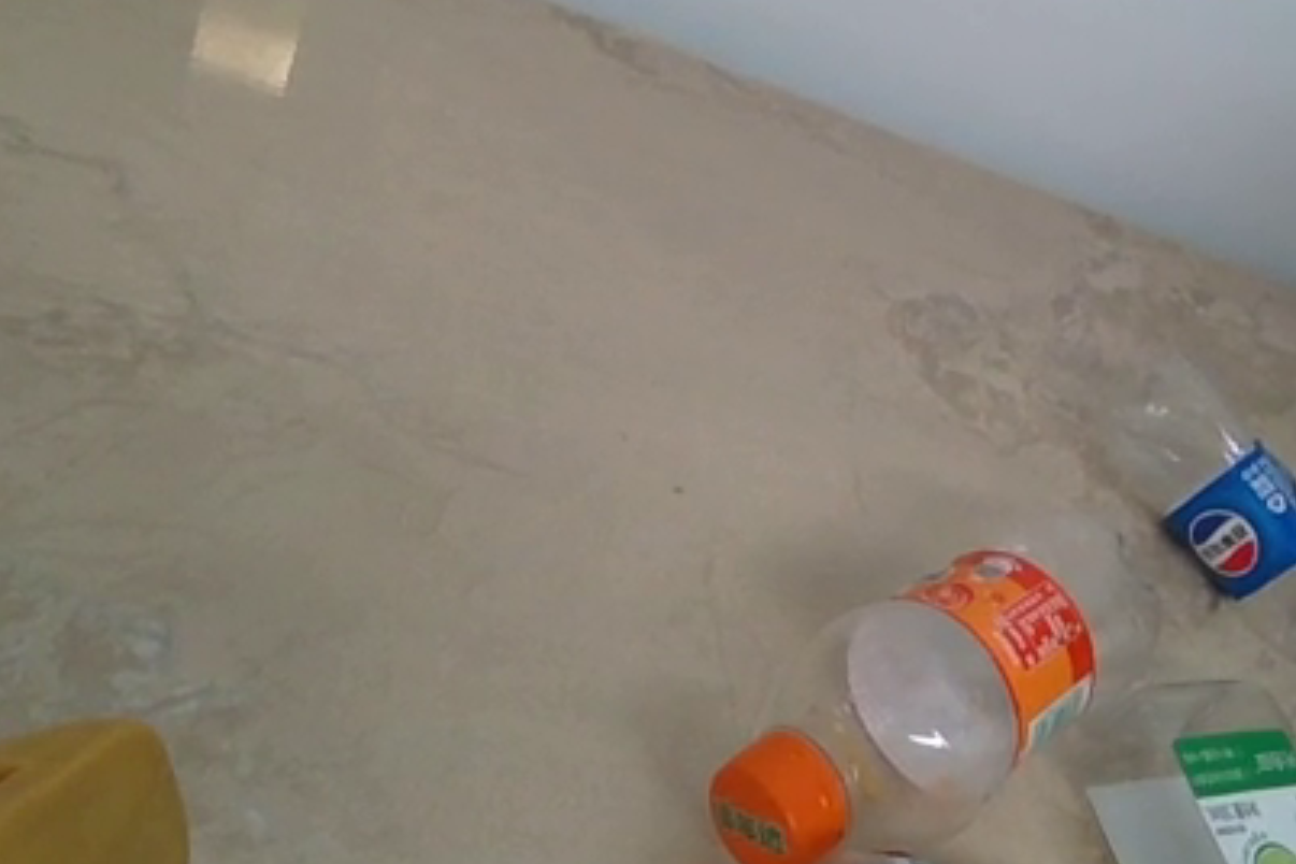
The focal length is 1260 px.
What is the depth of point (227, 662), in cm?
29.7
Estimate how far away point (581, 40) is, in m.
0.56
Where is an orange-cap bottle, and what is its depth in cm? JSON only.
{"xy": [917, 701], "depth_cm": 31.6}
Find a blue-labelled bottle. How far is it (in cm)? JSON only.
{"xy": [1204, 475], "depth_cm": 47.9}
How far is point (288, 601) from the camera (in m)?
0.32
